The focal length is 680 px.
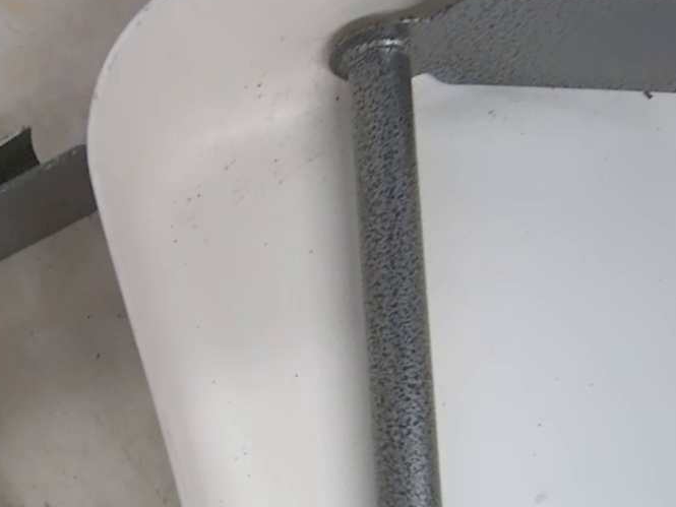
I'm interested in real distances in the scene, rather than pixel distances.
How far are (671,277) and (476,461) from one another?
100 mm

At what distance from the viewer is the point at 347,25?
0.869 ft

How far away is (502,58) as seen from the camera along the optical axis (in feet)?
0.92

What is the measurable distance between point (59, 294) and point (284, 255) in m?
0.09

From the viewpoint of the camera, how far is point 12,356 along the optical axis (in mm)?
240

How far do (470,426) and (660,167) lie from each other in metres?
0.12

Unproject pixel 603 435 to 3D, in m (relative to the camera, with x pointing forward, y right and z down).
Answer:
(0.275, 0.092, 0.064)

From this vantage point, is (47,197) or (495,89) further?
(495,89)

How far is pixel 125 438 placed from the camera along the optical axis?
243mm

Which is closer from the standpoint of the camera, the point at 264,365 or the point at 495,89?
the point at 264,365

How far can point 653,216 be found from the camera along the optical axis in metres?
0.30

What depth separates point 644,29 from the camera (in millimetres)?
277

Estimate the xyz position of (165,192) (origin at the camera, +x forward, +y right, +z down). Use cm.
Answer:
(26.4, -6.9, -2.2)

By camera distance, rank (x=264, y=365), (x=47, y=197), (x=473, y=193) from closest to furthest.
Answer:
(x=47, y=197) < (x=264, y=365) < (x=473, y=193)

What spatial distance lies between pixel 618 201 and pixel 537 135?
0.125ft

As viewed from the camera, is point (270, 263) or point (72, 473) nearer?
point (72, 473)

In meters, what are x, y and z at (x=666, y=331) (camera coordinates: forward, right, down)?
(0.290, 0.116, 0.029)

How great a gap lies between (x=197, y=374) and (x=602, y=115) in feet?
0.60

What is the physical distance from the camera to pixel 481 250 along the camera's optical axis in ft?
0.92

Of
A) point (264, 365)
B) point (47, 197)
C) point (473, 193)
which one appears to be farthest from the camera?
point (473, 193)

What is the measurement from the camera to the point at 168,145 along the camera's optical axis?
0.26 metres

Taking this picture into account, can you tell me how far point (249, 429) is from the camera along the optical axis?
254mm

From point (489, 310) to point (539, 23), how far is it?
0.309 ft
